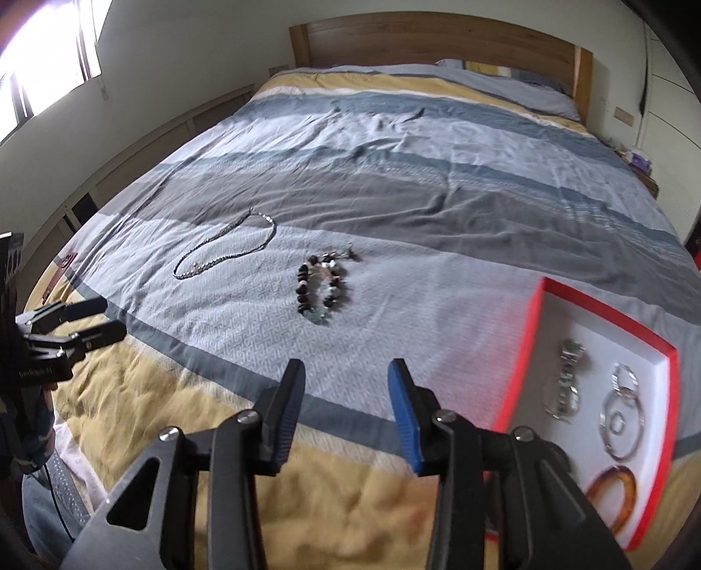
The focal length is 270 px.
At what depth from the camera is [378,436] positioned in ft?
0.560

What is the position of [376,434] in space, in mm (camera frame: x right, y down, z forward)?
(21, 98, 171)

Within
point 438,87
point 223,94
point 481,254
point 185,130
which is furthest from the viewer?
point 223,94

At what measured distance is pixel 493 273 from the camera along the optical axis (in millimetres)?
247

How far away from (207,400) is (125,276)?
0.290 metres

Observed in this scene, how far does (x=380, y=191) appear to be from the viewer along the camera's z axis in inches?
14.17

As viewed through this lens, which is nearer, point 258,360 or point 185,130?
point 258,360

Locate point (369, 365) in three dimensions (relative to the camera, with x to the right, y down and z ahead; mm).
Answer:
(17, 55, 206)

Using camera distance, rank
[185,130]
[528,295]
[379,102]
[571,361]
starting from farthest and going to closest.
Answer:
[185,130], [379,102], [528,295], [571,361]

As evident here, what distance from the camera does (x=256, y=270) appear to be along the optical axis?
0.285 m

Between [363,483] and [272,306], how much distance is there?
0.572 feet

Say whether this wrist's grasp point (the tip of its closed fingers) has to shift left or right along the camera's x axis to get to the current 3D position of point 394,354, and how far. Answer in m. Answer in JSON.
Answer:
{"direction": "right", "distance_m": 0.037}

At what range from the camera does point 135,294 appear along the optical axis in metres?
0.290

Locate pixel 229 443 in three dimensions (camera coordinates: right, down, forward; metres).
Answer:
(-0.033, 0.042, 0.062)

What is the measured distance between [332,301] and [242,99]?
2.098m

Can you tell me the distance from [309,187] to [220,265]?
0.182 metres

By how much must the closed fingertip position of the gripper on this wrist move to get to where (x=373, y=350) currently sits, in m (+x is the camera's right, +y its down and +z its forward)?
(0.020, 0.008, 0.085)

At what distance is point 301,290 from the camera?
0.256 meters

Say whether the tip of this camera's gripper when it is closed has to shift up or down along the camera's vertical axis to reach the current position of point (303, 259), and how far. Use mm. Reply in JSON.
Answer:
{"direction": "up", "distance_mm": 75}

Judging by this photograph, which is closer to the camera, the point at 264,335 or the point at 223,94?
the point at 264,335

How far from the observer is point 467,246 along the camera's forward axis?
10.84 inches

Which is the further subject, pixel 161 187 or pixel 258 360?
pixel 161 187

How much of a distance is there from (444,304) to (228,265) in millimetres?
240

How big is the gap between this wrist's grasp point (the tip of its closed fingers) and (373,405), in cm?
7.4

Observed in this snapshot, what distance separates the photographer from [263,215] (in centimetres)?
35.3

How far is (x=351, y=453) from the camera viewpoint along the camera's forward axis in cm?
16.5

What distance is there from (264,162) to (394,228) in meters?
0.345
